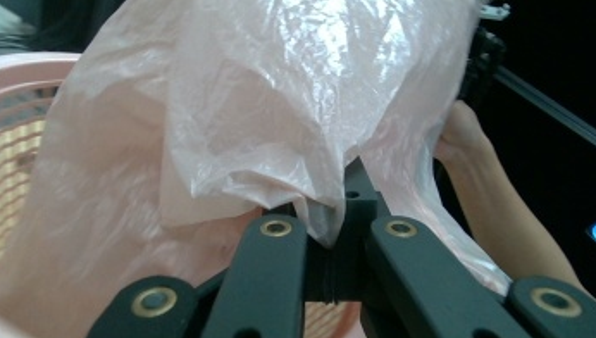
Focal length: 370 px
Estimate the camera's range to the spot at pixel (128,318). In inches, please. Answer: 2.2 in
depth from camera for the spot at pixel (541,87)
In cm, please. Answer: 109.4 cm
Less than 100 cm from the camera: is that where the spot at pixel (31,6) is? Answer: no
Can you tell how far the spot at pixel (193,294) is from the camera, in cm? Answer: 6.1 cm
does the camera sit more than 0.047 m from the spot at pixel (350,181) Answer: yes
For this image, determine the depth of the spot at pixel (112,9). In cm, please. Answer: 142.0 cm
